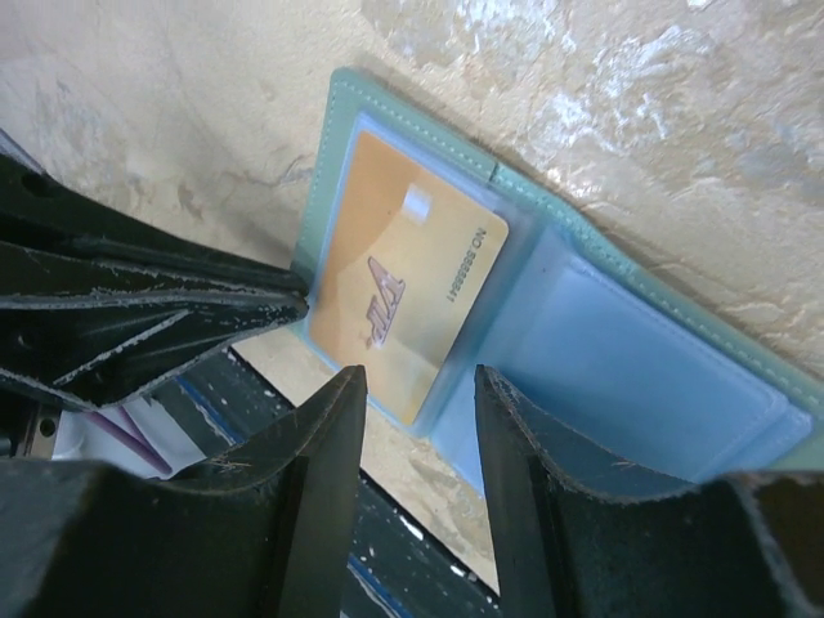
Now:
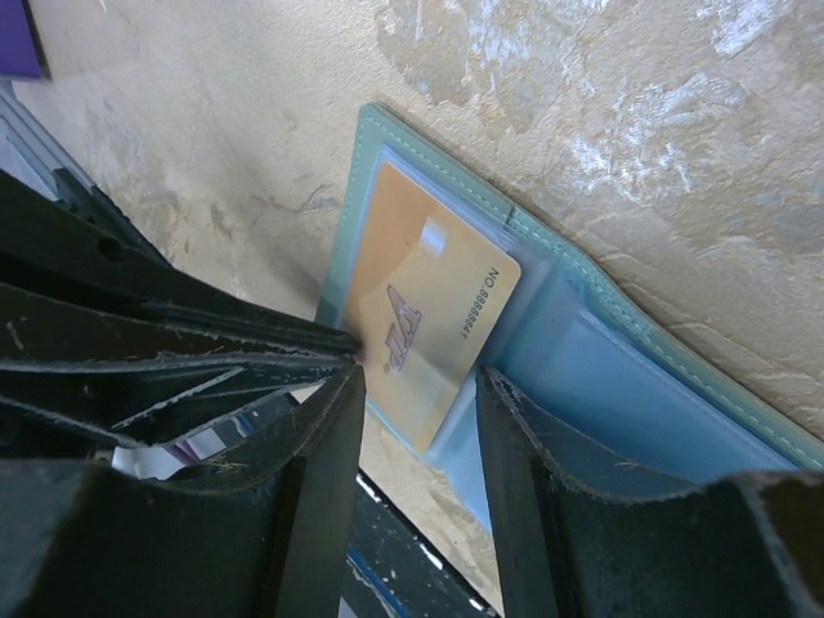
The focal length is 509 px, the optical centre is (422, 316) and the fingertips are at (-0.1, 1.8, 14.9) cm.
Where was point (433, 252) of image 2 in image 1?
[416, 219]
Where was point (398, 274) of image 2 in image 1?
[379, 245]
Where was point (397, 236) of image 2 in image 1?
[377, 205]
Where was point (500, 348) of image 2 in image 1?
[490, 304]
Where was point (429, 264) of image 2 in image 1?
[412, 231]
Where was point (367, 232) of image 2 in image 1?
[345, 203]
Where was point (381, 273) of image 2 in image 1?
[361, 245]
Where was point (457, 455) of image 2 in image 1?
[442, 417]
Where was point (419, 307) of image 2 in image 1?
[402, 276]
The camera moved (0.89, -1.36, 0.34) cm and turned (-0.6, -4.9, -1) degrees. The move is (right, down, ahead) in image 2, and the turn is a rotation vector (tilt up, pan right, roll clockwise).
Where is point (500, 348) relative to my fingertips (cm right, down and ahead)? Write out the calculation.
Match in image 1: (490, 304)
Lens distortion: small
Without the rotation = (490, 304) rotated by (0.6, 4.9, 1) degrees = (535, 300)
Disparity in y = 300 - 348 = -48 px
Pixels from centre = 300 - 316 = -16 px
Depth = (focal length * move down - pixels from centre * move ahead) / disparity = (509 * (-1.36) - (-16) * 0.34) / (-48) = (-692.24 - (-5.44)) / (-48) = -686.8 / (-48) = 14.3 cm
Right of the camera = (x - centre x) * depth / focal length = (500 - 422) * 14.3 / 509 = 2.2 cm
Down from the camera = (y - centre y) * depth / focal length = (348 - 316) * 14.3 / 509 = 0.9 cm
From the fingertips = (right, down, depth) - fingertips = (2.2, 0.9, 14.3) - (-0.1, 1.8, 14.9) = (2.3, -0.9, -0.6) cm
Is that point where the fingertips would close? maybe
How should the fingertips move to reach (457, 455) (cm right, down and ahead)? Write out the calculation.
Match in image 1: (442, 417)
Lens distortion: small
Without the rotation = (442, 417) rotated by (0.6, 4.9, 1) degrees = (484, 413)
Disparity in y = 413 - 455 = -42 px
Pixels from centre = 413 - 316 = 97 px
Depth = (focal length * move down - pixels from centre * move ahead) / disparity = (509 * (-1.36) - 97 * 0.34) / (-42) = (-692.24 - 32.98) / (-42) = -725.22 / (-42) = 17.3 cm
Right of the camera = (x - centre x) * depth / focal length = (457 - 422) * 17.3 / 509 = 1.2 cm
Down from the camera = (y - centre y) * depth / focal length = (455 - 316) * 17.3 / 509 = 4.7 cm
From the fingertips = (right, down, depth) - fingertips = (1.2, 4.7, 17.3) - (-0.1, 1.8, 14.9) = (1.3, 2.9, 2.4) cm
Is that point where the fingertips would close? no
